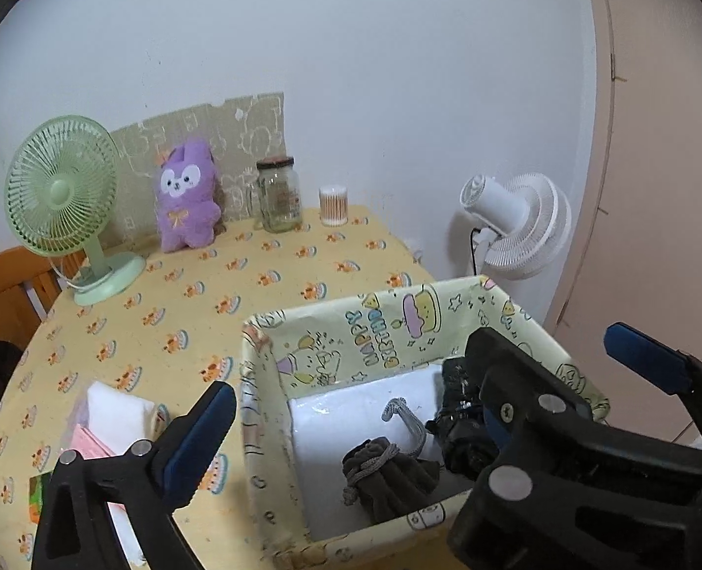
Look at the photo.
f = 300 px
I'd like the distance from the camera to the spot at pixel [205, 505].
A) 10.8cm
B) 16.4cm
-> B
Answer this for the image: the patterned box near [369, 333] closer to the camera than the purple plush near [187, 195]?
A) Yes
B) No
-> A
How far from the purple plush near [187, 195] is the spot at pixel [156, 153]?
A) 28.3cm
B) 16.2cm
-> B
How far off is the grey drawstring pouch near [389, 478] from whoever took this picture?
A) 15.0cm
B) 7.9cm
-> A
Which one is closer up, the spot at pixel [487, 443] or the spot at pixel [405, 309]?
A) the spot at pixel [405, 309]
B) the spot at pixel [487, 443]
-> B
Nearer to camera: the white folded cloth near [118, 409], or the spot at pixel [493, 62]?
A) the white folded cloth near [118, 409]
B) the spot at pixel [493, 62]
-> A
